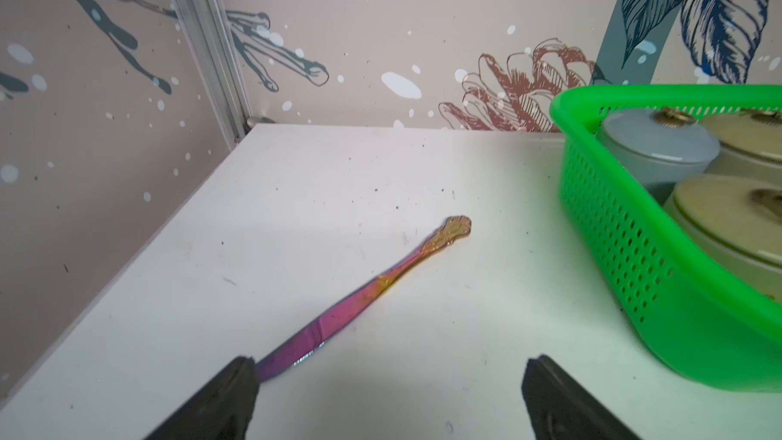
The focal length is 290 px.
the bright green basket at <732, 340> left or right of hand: right
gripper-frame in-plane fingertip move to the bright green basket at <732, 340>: 17.0 cm to the right, 3.5 cm down
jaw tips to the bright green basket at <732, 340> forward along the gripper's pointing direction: 3.8 cm
